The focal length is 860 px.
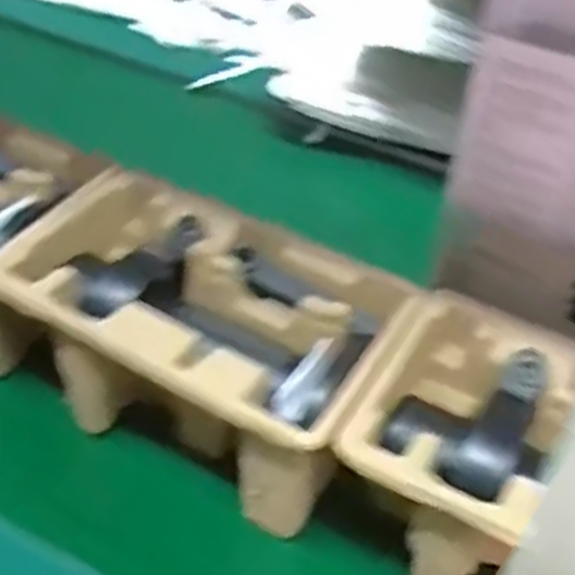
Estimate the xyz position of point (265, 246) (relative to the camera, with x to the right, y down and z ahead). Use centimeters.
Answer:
(-1.4, -2.6, 54.5)

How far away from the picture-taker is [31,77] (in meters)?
1.166

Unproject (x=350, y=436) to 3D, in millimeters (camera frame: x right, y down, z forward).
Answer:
(31, 74, 427)

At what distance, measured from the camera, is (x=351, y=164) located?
1.024m

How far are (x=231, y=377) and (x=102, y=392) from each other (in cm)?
11.6

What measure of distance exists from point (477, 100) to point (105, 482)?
35.0 centimetres

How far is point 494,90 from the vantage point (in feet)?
1.756

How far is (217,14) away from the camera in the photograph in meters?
0.982

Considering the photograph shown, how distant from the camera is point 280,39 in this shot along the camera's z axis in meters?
0.999

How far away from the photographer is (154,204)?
1.827 ft

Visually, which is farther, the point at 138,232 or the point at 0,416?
the point at 0,416

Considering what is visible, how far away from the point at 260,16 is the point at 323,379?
2.098 ft

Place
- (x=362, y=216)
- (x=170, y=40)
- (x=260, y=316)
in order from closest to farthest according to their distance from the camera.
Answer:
(x=260, y=316) < (x=170, y=40) < (x=362, y=216)

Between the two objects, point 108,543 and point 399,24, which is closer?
point 108,543

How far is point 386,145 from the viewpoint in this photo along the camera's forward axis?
888mm

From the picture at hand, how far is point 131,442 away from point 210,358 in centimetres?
12.4

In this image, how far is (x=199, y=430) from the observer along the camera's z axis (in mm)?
526

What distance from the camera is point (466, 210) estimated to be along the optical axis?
586mm

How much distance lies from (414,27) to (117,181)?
1.838 ft

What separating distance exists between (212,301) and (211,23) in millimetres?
542

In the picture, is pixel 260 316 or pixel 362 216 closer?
pixel 260 316

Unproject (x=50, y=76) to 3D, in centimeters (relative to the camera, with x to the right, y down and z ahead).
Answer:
(-31.4, -27.9, 113.8)

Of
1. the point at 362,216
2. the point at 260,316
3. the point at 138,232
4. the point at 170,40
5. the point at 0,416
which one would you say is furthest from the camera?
the point at 362,216
